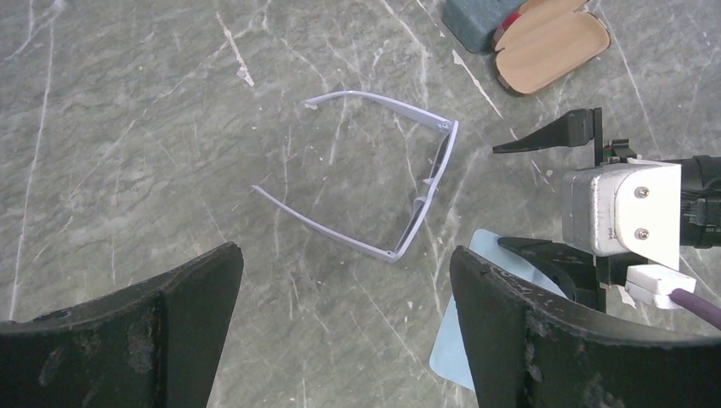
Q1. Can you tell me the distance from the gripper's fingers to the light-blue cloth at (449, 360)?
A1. 0.223 metres from the fingertips.

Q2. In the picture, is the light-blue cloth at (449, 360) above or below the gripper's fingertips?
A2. The light-blue cloth at (449, 360) appears below the gripper's fingertips in the picture.

